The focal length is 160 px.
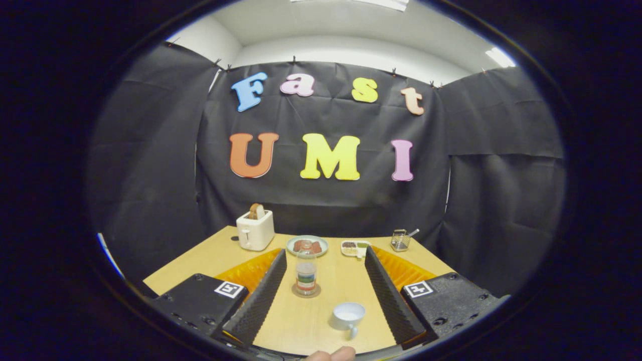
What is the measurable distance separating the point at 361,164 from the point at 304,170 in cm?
33.1

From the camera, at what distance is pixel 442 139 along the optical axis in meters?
0.933

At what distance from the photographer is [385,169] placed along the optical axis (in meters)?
0.925

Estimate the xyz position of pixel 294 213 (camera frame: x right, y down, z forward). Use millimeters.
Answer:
(-174, 170, 905)

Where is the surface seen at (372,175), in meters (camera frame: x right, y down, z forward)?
(0.271, -0.078, 0.924)

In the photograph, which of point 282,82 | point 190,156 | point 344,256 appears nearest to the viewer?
point 344,256

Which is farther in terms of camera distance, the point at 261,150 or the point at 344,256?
the point at 261,150

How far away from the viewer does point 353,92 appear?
35.15 inches

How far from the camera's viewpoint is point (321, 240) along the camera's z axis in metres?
0.768

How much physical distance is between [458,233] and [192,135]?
1.895 m

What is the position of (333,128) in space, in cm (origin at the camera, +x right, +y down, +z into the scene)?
(4.5, -39.2, 90.7)

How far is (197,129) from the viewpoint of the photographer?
2.512ft

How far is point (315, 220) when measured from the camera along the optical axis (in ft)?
2.999

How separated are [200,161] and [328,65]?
45.60 inches

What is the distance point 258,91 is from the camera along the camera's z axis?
84.5cm

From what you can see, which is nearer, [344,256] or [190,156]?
[344,256]

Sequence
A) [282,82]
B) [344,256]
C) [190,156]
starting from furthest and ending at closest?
[282,82]
[190,156]
[344,256]

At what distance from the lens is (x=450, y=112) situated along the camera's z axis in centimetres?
85.0

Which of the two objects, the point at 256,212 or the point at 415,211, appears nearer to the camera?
the point at 256,212

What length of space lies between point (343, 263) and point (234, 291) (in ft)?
1.998

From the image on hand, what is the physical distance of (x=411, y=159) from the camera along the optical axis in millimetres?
936

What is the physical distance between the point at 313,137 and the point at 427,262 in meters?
0.933

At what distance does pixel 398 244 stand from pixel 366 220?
0.939 ft
